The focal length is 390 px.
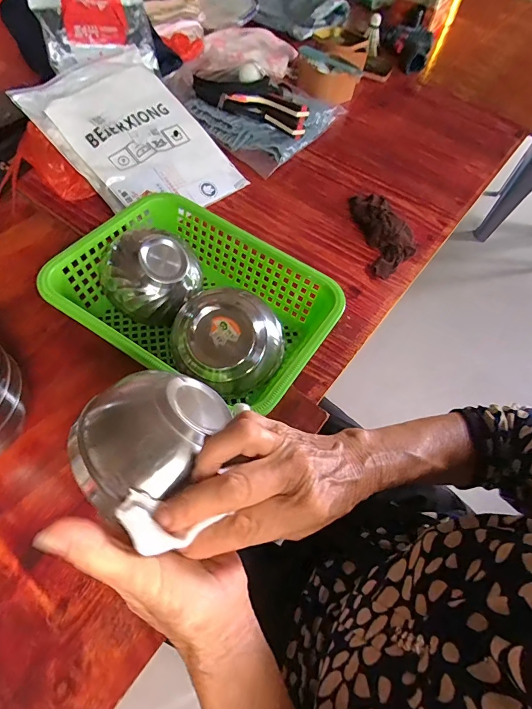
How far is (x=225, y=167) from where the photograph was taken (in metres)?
0.657

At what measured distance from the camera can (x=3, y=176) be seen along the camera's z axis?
0.604 m

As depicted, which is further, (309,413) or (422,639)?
(309,413)

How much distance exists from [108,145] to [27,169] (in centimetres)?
15.1

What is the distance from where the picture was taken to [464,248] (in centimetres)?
146.5

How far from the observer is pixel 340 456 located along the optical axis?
271mm

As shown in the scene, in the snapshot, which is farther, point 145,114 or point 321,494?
point 145,114

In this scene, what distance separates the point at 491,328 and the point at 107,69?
1660 millimetres

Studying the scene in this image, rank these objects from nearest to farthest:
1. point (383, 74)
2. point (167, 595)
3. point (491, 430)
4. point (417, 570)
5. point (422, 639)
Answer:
point (167, 595), point (422, 639), point (417, 570), point (491, 430), point (383, 74)

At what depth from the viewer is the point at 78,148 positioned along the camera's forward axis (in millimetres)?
598

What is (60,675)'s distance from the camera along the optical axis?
1.046ft

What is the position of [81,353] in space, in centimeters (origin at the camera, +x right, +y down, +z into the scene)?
(-23.0, -0.1, 48.4)

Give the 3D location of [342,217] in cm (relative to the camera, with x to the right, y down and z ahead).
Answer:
(12.9, -23.0, 65.1)

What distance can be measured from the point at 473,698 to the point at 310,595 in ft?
0.777

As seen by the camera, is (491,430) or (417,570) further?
(491,430)

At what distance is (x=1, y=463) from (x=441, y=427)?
429mm

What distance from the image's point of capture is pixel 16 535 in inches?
14.40

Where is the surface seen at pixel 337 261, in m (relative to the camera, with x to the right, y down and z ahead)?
(0.111, -0.143, 0.600)

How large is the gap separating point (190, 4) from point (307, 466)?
1.109 meters

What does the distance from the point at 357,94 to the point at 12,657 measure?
42.89 inches

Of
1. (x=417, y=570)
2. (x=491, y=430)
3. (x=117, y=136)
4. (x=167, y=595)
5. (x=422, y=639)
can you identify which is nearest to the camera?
(x=167, y=595)

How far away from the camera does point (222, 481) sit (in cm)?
21.6

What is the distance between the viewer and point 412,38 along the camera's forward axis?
3.324ft
